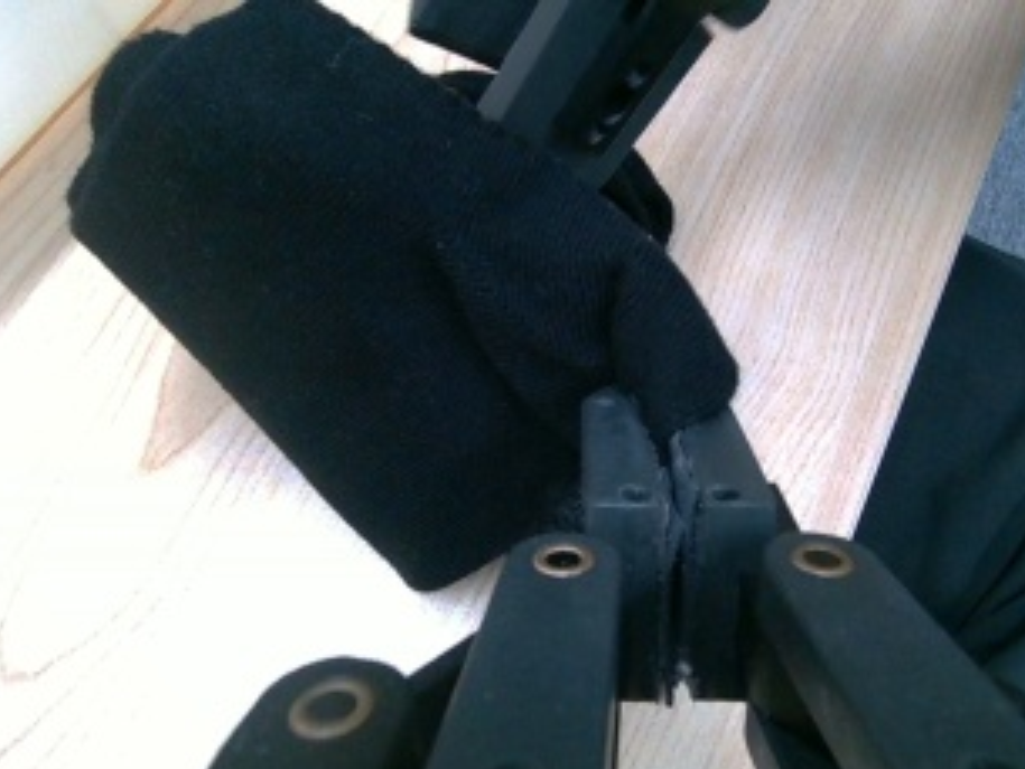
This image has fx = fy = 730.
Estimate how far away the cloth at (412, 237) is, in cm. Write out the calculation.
Physical span ~ 5.8 cm
Opposite edges: (239, 401), (515, 141)
Apparent span = sqrt((515 - 239)**2 + (401 - 141)**2) = 379 px
Depth = focal length * physical span / apparent span = 730 * 5.8 / 379 = 11.2 cm
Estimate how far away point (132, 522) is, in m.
0.14
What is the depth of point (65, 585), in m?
0.13
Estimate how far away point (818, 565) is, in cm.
7.0
